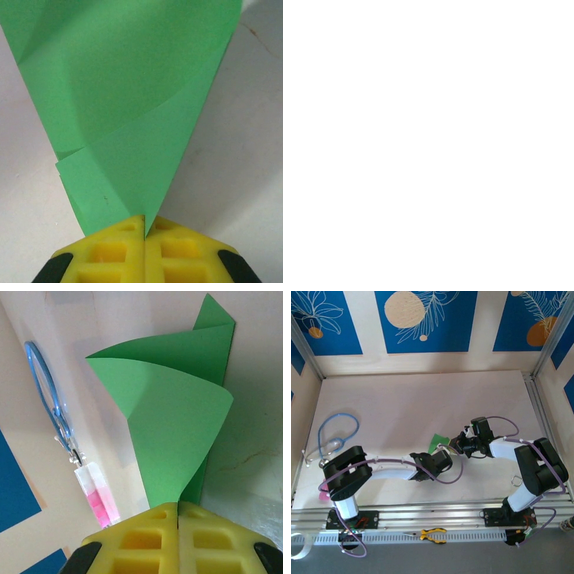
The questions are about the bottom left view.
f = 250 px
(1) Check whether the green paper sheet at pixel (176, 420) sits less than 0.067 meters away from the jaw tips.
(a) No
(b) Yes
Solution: (b) Yes
